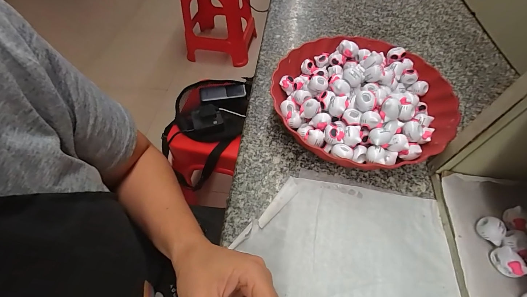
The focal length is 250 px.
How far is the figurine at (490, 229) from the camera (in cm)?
25.0
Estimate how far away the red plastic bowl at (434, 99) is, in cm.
34.7
